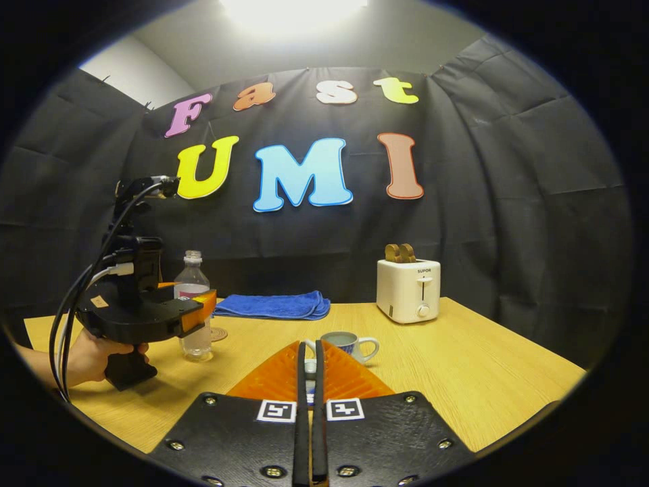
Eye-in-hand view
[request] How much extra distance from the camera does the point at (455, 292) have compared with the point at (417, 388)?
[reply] That's about 17.8 inches.
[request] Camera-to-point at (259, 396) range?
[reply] The camera is 2.7 inches from the point at (259, 396).
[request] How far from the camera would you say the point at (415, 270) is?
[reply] It's about 17.8 inches away.
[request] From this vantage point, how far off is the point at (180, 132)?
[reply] The camera is 30.7 inches from the point at (180, 132).
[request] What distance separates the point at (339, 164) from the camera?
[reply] Roughly 28.8 inches.
